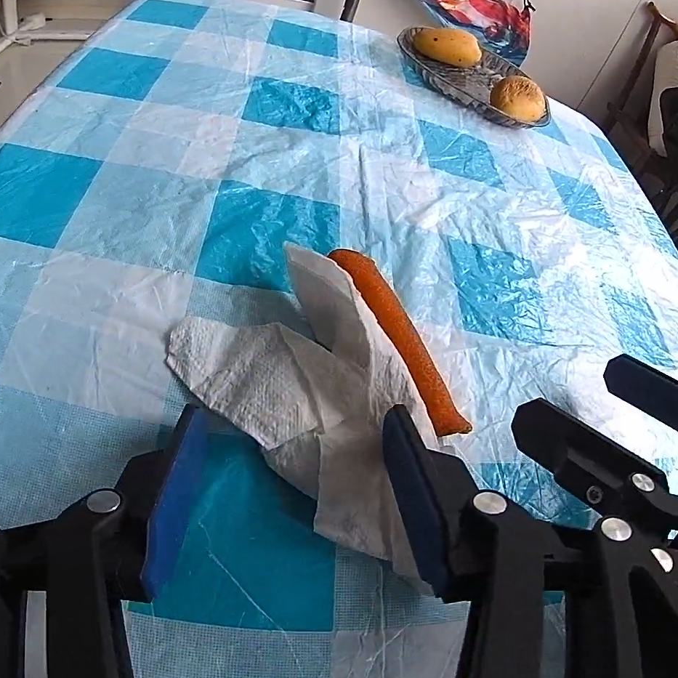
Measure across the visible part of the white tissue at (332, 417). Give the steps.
Actual size ≈ 4.9 cm
Edges: (275, 470), (400, 357)
Apparent size = √((400 − 275)² + (470 − 357)²) = 169 px
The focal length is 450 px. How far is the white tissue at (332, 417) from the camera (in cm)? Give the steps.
Depth = focal length × actual size ÷ apparent size = 450 × 4.9 ÷ 169 = 13.0 cm
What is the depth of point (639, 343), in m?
0.199
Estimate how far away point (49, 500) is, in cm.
10.1
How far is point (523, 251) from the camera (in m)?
0.215
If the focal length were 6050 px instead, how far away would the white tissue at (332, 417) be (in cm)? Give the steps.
Depth = focal length × actual size ÷ apparent size = 6050 × 4.9 ÷ 169 = 175.4 cm
